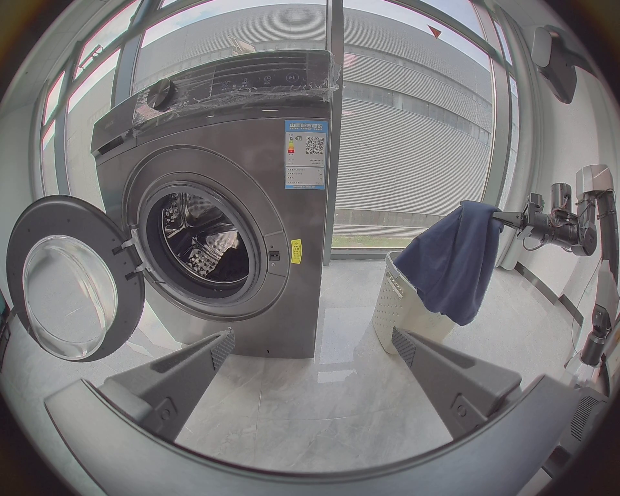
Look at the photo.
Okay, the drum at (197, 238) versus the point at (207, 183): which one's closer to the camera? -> the point at (207, 183)
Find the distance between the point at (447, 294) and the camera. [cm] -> 32.0cm
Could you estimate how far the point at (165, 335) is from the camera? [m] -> 0.562m
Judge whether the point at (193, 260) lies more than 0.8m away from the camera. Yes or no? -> no
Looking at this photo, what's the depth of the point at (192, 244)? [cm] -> 62.4cm
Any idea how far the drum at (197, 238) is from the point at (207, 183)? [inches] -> 18.9in
